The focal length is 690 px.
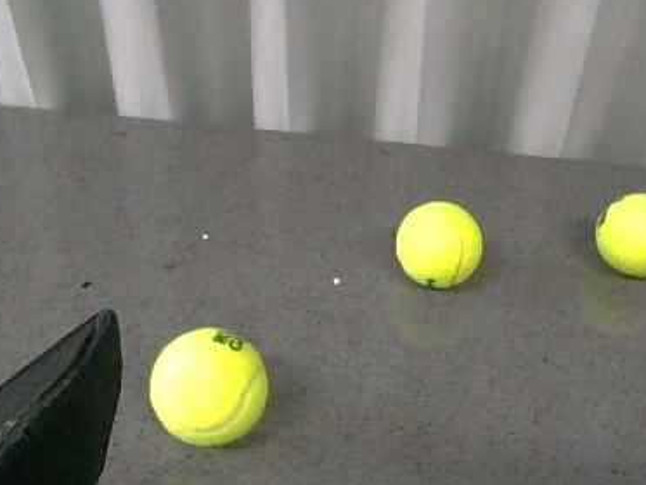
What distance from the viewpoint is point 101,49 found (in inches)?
29.14

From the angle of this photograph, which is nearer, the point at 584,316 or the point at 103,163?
the point at 584,316

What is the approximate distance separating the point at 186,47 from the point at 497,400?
0.48m

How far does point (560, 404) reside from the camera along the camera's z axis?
0.45 meters

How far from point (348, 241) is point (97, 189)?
240 millimetres

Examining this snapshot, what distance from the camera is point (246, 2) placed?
2.240ft

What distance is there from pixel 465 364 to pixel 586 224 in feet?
0.77

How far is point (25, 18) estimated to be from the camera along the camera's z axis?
2.307 feet

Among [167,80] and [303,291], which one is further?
[167,80]

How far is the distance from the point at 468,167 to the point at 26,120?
1.580ft

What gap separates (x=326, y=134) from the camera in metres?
0.76

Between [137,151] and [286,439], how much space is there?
39.3cm

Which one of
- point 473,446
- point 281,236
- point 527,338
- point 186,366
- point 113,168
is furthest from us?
point 113,168

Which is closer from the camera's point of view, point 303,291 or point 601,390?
point 601,390

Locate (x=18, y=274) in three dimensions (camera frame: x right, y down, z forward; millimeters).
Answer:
(-233, 24, 532)

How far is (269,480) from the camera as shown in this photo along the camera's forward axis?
39.4cm

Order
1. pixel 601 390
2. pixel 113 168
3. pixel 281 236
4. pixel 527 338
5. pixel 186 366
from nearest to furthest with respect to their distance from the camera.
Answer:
1. pixel 186 366
2. pixel 601 390
3. pixel 527 338
4. pixel 281 236
5. pixel 113 168

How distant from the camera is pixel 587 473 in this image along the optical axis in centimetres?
40.6

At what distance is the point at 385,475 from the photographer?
1.313 ft

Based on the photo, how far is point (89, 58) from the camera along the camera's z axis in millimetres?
756

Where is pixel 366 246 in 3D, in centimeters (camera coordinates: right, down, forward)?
(3.6, 0.3, 58.2)

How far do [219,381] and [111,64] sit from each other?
0.48 metres

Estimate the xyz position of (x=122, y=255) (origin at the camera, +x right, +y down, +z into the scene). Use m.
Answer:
(-0.160, 0.010, 0.556)
